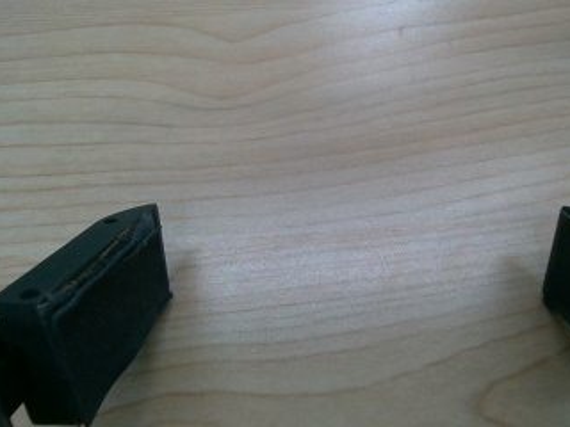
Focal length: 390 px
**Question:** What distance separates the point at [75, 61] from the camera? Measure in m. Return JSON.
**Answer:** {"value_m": 0.134}

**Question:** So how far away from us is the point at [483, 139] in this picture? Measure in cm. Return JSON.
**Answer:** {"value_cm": 11.1}

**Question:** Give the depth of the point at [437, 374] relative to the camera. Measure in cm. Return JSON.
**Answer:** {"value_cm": 8.7}

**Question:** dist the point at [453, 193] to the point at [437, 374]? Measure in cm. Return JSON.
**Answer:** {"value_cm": 4.8}

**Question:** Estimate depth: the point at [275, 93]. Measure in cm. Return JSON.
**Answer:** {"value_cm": 12.3}

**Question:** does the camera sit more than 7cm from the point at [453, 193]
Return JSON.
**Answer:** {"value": true}

